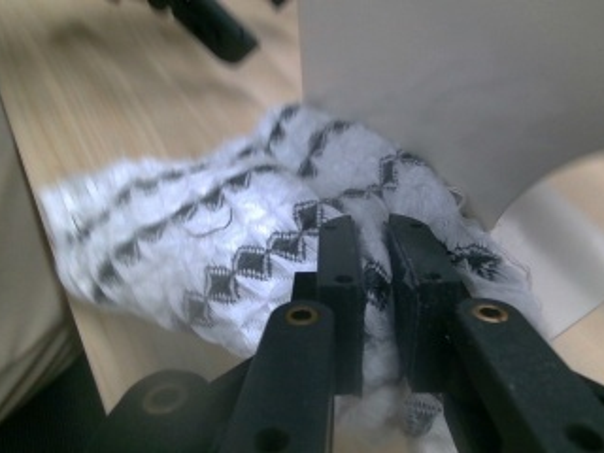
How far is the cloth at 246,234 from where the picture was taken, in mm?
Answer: 112
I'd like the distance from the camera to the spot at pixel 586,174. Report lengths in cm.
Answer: 19.2
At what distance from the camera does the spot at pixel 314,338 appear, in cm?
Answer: 6.3
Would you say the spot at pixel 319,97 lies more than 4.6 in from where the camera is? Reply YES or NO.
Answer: YES.
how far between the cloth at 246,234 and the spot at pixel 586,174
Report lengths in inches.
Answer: 7.0
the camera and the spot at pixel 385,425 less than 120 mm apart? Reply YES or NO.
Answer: YES.
